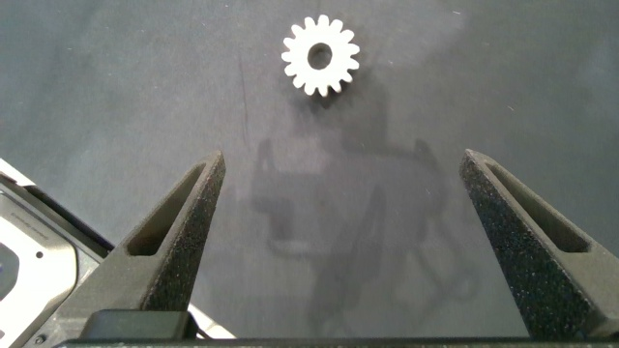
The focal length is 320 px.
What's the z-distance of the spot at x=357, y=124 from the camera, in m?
0.200 m.
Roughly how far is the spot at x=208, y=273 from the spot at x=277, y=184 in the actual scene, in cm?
9.3 cm.
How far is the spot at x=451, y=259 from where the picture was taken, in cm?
21.6 cm.
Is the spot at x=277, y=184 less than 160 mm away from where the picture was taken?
No.
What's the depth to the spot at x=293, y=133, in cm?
20.7 cm.
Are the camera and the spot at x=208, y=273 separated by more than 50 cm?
No.
